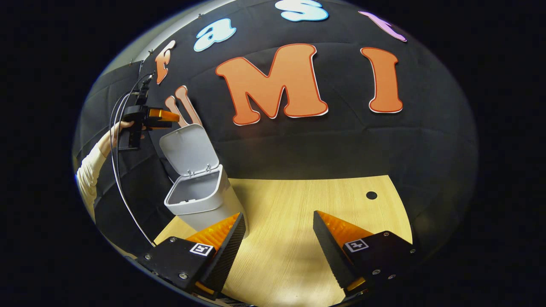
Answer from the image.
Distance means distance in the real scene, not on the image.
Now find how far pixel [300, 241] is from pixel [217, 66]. About 32.6 inches.
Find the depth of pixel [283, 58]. About 14.9 inches.
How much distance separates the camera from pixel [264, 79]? About 17.6 inches.
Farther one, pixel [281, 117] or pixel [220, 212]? Pixel [281, 117].
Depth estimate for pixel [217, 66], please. About 16.4 inches.
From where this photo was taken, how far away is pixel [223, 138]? About 24.9 inches.
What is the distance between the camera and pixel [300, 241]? About 15.4 inches.
